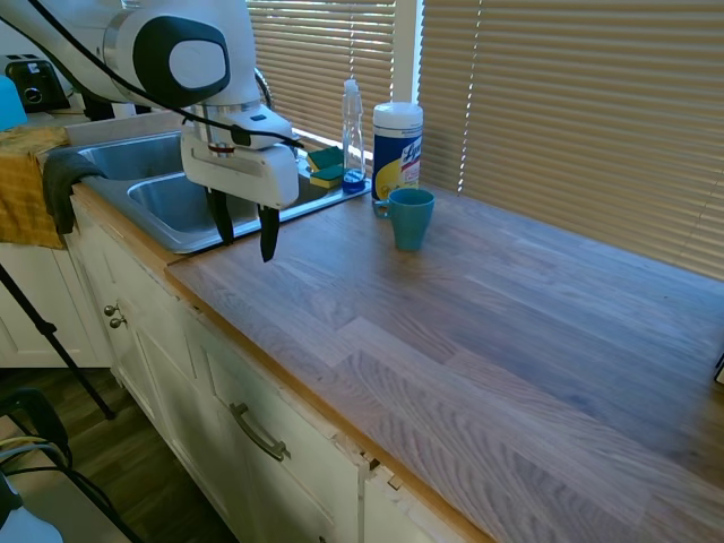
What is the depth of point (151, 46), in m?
0.42
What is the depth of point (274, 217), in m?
0.62
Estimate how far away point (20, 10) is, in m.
0.42
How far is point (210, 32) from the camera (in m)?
0.46
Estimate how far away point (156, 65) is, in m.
0.43
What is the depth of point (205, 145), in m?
0.60
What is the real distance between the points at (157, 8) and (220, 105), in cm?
11.5
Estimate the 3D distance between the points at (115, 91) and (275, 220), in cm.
23.8
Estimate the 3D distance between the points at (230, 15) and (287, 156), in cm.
16.2
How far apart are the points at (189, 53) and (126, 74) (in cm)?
6.5
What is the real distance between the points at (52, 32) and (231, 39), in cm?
17.4
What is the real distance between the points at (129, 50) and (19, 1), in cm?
10.4
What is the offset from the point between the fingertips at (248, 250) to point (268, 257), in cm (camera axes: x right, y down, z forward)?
3.7, 1.1, -2.9
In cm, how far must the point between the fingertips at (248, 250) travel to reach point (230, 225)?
5.0
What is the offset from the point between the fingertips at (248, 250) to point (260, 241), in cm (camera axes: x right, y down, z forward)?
2.9, -1.1, -4.5
